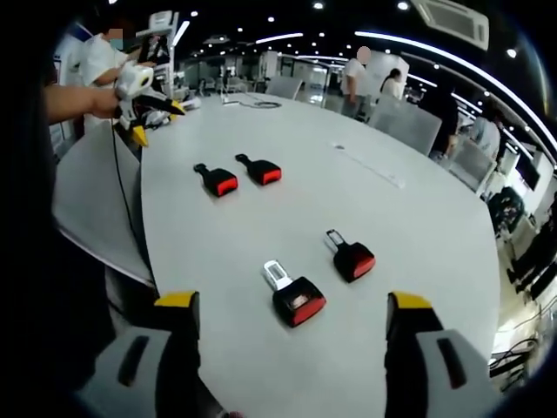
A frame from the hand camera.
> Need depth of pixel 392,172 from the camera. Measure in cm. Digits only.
51.3
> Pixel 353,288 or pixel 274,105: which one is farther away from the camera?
pixel 274,105
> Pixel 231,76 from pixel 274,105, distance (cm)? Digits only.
531.4
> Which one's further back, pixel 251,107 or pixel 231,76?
pixel 231,76
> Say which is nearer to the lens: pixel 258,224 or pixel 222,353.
pixel 222,353
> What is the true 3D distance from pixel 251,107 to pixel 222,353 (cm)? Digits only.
115.0
